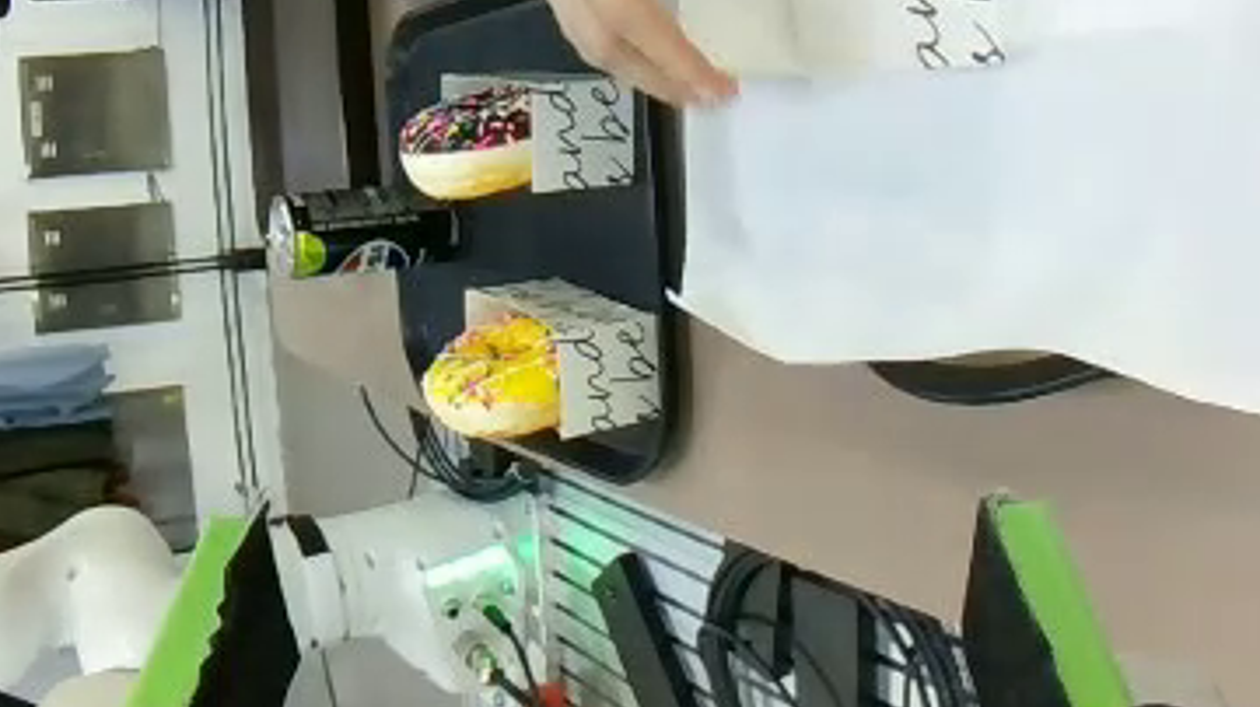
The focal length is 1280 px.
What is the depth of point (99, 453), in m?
3.470
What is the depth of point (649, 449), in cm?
59.6
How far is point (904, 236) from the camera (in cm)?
40.5
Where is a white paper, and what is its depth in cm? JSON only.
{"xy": [607, 341], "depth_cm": 57.1}
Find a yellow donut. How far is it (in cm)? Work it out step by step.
Position in the image: (491, 386)
Opposite edges: (491, 323), (491, 435)
Span in the image = 435 - 323 = 112 px
Physical span ≈ 5.3 cm
Distance = focal length · physical span / span in the image = 1280 · 5.3 / 112 = 60.6 cm
